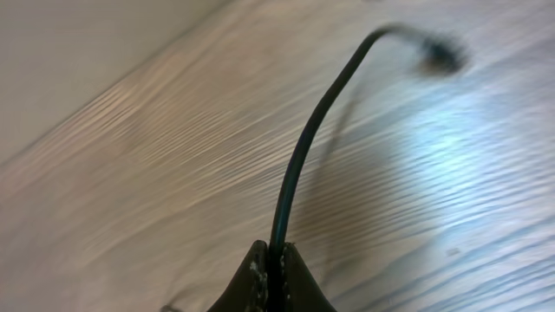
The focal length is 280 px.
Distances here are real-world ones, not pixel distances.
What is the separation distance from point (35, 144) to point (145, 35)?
0.241 m

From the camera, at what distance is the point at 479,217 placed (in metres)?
0.189

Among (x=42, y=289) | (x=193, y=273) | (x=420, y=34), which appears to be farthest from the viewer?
(x=42, y=289)

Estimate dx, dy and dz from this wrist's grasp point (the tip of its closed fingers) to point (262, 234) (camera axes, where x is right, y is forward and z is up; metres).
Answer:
(-0.013, 0.152, -0.035)

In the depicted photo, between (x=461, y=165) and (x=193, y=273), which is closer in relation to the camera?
(x=461, y=165)

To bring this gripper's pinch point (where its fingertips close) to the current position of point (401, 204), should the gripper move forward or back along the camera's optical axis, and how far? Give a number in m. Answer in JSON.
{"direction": "forward", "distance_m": 0.112}

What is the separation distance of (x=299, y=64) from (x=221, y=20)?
9.5 centimetres

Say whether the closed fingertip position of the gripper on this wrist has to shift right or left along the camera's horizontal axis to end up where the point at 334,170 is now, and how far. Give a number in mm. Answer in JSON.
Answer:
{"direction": "right", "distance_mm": 46}

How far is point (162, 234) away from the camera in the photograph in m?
0.288

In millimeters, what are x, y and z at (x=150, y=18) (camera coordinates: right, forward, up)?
(-118, 257, 127)

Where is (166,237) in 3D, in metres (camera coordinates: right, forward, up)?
(-0.114, 0.286, -0.083)

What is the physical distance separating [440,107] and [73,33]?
305 millimetres

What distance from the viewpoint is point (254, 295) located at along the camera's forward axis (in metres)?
0.062

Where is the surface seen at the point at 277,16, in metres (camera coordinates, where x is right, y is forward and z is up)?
(-0.001, 0.249, 0.125)

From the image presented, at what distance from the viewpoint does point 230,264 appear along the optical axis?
0.847 feet

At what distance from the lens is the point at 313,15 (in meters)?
0.236

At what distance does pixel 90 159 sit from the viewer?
1.090 ft

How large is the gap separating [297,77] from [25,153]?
0.394 m

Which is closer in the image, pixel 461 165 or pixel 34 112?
pixel 461 165

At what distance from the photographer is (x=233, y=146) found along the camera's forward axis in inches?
10.26

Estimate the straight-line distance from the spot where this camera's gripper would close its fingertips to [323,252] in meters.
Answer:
0.144

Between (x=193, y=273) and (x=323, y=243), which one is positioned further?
(x=193, y=273)

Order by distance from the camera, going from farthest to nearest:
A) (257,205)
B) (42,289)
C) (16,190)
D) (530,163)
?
1. (16,190)
2. (42,289)
3. (257,205)
4. (530,163)

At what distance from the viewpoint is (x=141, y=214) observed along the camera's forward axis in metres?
0.300

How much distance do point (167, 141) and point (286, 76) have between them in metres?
0.140

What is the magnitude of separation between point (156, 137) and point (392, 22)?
0.244 meters

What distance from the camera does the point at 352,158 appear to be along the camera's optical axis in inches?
8.70
